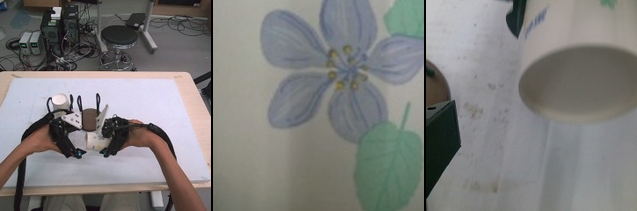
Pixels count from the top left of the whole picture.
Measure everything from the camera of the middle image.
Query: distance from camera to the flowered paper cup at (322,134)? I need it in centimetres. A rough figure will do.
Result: 5 centimetres.
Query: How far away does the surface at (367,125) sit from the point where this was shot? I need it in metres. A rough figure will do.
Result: 0.05 metres.
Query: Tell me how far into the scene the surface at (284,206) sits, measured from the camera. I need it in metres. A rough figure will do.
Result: 0.05 metres.
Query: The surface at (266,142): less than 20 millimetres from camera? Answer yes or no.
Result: No.
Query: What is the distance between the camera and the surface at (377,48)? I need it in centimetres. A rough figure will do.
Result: 5 centimetres.
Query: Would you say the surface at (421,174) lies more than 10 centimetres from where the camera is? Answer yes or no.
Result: No.
